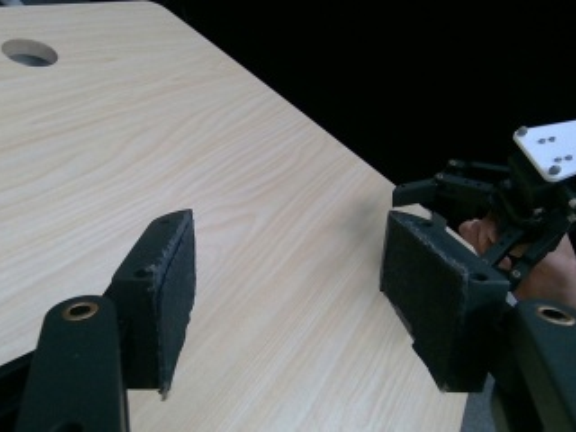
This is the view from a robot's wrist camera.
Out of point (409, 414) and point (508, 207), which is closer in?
Point (409, 414)
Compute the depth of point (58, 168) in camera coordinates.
0.295 m
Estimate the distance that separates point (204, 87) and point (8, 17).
0.216 m
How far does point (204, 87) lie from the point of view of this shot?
0.468 m
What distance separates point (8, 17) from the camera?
0.386 m
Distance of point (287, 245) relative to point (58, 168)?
0.201 m
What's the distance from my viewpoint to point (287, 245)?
0.355 m
